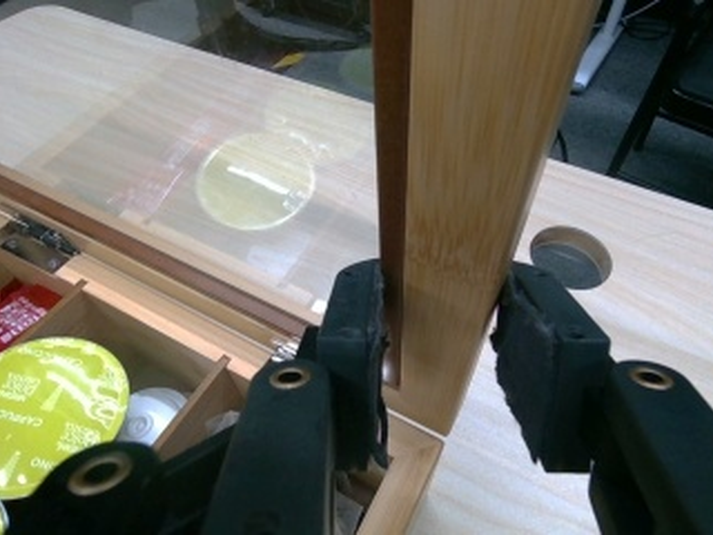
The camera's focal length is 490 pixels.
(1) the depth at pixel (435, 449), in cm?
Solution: 15.0 centimeters or so.
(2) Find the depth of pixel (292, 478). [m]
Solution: About 0.051 meters from the camera.
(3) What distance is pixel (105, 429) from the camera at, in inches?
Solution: The depth is 6.5 inches.
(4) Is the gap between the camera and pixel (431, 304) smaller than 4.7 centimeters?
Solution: No
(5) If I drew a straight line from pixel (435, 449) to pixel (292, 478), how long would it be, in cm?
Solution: Around 10.9 centimeters, point to point.
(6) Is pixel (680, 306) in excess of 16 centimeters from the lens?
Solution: Yes
